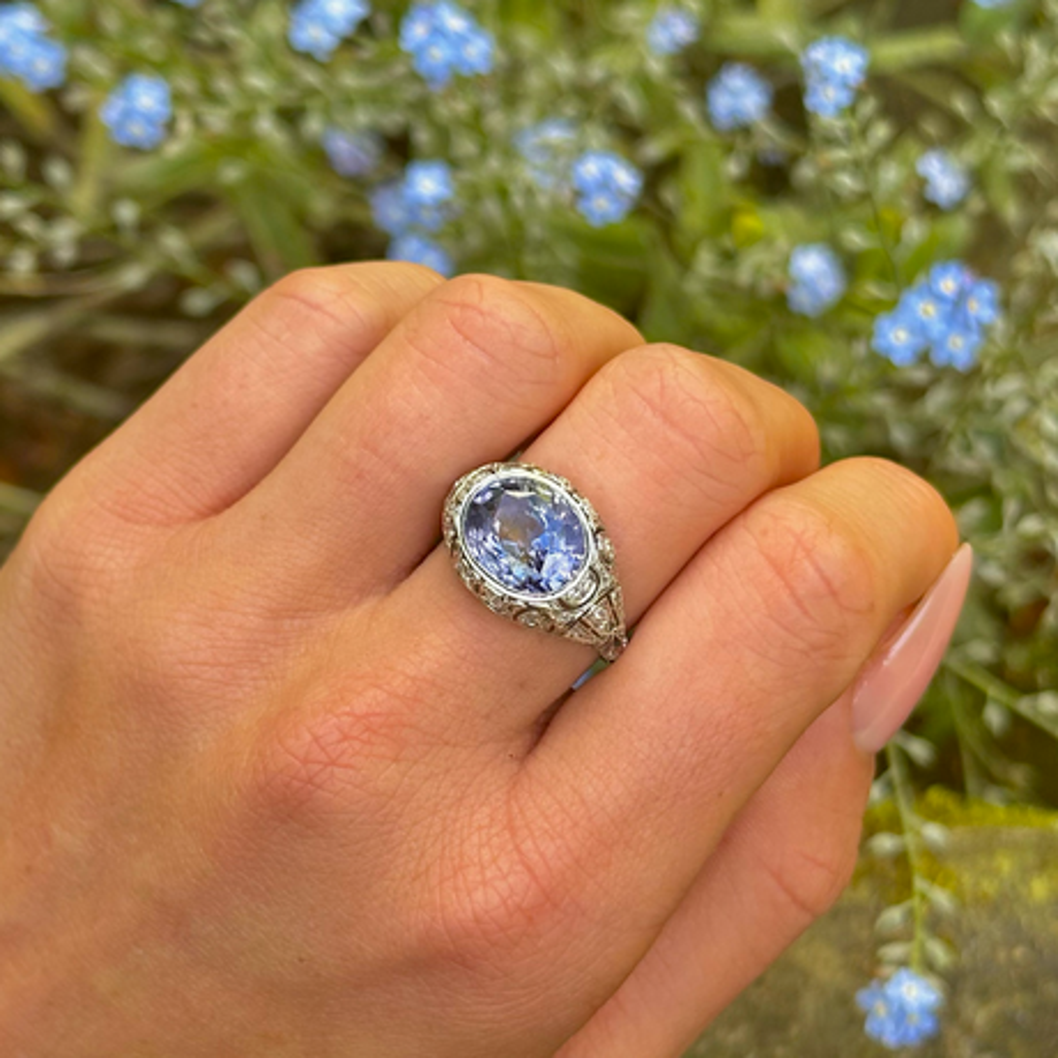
(1) Any idea how wide the filigree setting is?
Solution: 0.011 m
(2) Estimate the oval blue gemstone's real width, not how big it looks in the image.
Solution: 0.009 m
(3) The filigree setting — real length?
Solution: 0.019 m
